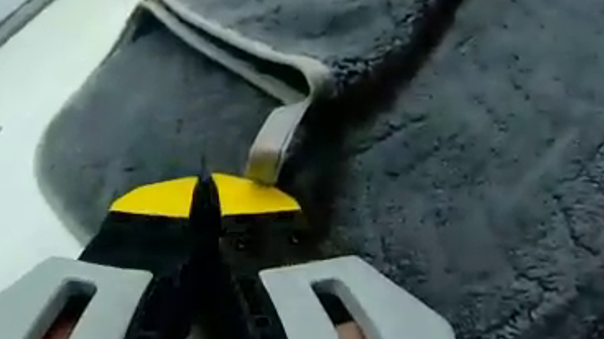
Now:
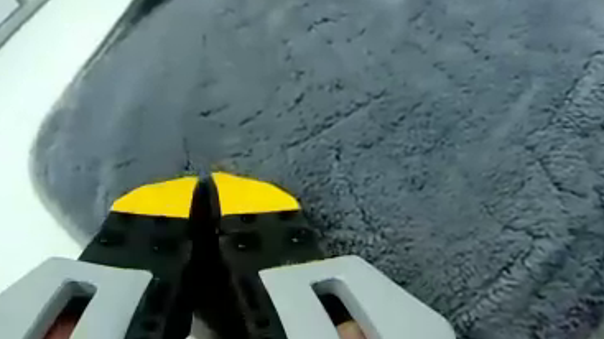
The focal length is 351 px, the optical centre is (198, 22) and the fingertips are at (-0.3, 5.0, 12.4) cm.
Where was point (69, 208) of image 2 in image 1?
[73, 204]
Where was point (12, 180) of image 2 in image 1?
[18, 169]
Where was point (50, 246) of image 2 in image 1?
[56, 240]
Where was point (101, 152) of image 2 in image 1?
[109, 151]
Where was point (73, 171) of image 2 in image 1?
[79, 169]
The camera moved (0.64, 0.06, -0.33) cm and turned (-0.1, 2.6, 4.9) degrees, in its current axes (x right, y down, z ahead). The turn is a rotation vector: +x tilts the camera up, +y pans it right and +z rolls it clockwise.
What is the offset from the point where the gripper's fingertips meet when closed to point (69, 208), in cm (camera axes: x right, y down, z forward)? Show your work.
Match in image 1: (73, 204)
Lens distortion: too large to triangulate
Depth by eye ~ 14.6 cm
Right of the camera ~ -6.3 cm
Down from the camera ~ 9.1 cm
From the fingertips = (right, down, depth) - fingertips = (-6.3, 9.1, 14.6) - (-0.3, 5.0, 12.4) = (-6.0, 4.1, 2.2) cm
Between the fingers? no
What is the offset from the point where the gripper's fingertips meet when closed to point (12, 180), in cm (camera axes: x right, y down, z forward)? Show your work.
Match in image 1: (18, 169)
Lens distortion: too large to triangulate
Depth by eye ~ 23.4 cm
Right of the camera ~ -15.1 cm
Down from the camera ~ 12.8 cm
From the fingertips = (right, down, depth) - fingertips = (-15.1, 12.8, 23.4) - (-0.3, 5.0, 12.4) = (-14.8, 7.8, 11.0) cm
Between the fingers? no
